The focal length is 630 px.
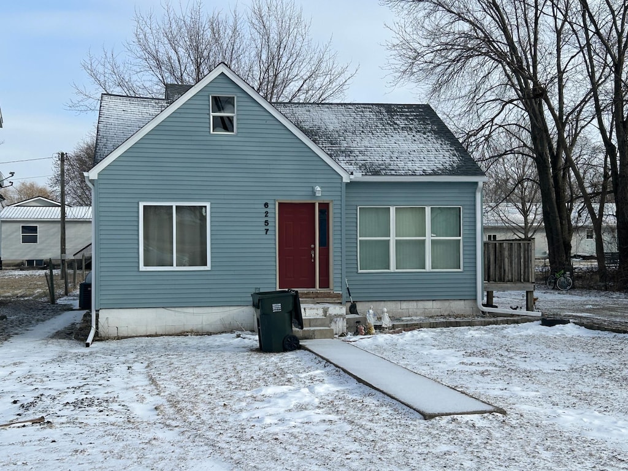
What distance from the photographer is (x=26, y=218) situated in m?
39.3

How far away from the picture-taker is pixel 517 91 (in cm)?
2275

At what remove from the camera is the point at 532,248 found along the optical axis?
1454 centimetres

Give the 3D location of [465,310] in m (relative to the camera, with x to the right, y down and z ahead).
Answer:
(3.56, 1.77, 14.75)

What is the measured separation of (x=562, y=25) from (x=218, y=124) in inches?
671

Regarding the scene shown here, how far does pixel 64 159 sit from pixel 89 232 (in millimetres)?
7291

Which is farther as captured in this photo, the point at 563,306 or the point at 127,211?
the point at 563,306

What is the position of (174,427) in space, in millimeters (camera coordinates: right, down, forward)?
(-1425, 1958, 6395)

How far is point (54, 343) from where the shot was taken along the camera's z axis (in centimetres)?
1245

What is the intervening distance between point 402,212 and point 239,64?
69.4 ft

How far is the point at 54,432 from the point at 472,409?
4.25m

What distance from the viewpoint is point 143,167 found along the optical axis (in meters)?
12.8

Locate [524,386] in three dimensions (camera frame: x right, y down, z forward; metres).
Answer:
(2.75, 1.97, 8.17)

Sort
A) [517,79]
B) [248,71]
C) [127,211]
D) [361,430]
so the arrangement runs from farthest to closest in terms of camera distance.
[248,71]
[517,79]
[127,211]
[361,430]

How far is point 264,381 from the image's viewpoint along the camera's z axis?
27.6 feet

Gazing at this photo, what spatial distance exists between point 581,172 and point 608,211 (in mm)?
15343

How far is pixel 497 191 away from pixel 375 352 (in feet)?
122

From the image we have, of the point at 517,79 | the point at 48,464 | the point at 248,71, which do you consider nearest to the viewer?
the point at 48,464

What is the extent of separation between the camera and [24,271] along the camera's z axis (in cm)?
3662

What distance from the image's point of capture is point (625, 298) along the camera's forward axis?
20.3 metres

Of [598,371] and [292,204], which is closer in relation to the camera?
[598,371]

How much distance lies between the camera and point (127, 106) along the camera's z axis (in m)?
15.7

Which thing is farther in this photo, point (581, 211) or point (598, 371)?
point (581, 211)
